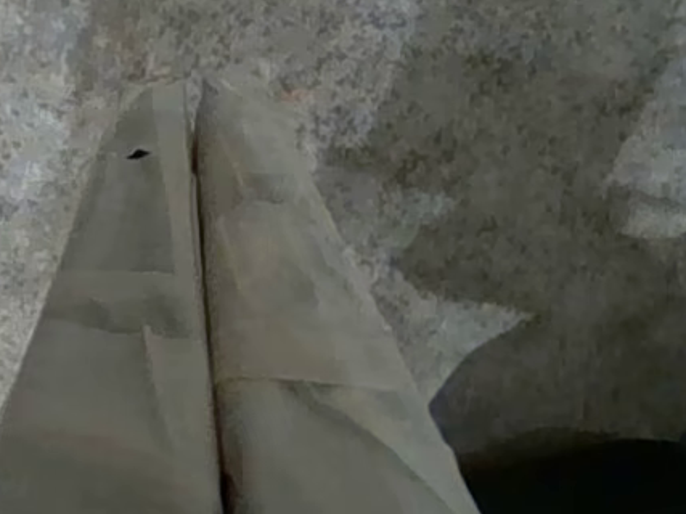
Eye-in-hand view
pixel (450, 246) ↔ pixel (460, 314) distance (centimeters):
3.6
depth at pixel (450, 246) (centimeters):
49.1
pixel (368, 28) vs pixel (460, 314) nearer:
pixel (368, 28)
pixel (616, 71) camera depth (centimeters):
46.3
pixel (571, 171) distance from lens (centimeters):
48.2
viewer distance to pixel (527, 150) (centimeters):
47.4
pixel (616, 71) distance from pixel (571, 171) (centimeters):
4.6
